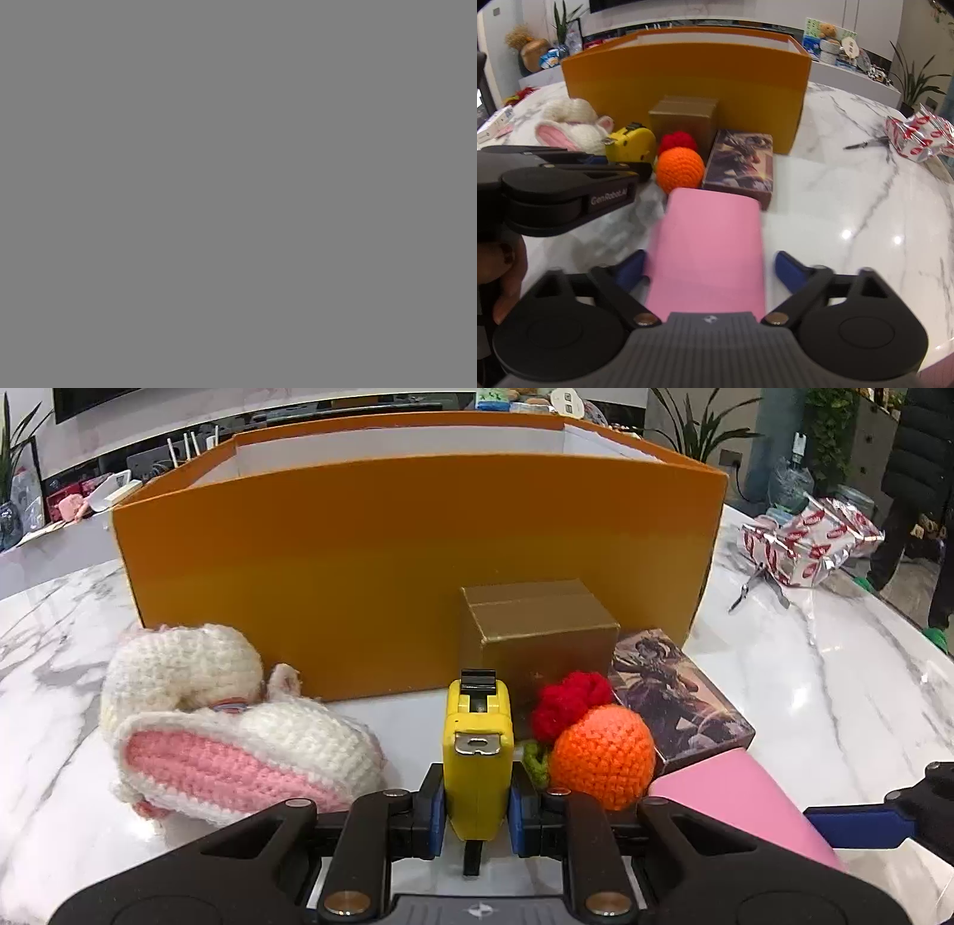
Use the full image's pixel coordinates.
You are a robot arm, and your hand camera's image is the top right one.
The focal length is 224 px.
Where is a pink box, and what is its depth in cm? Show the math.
Pixel: (712, 248)
Edge pixels: (648, 255), (763, 253)
Apparent size = √((763 − 648)² + (255 − 253)²) = 115 px
True size ≈ 7.5 cm
Distance = focal length × true size ÷ apparent size = 224 × 7.5 ÷ 115 = 14.6 cm
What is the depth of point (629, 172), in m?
0.132
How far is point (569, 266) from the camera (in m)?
0.149
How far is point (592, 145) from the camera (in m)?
0.188
